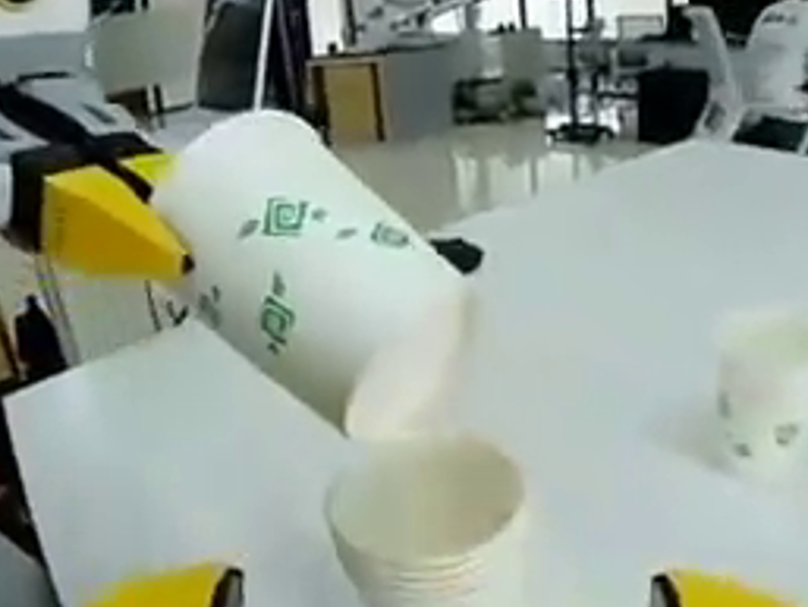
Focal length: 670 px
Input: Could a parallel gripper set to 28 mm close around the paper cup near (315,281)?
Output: Nope.
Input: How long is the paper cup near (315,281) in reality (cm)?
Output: Roughly 10.7 cm.
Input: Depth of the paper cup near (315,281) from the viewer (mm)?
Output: It's 162 mm away.
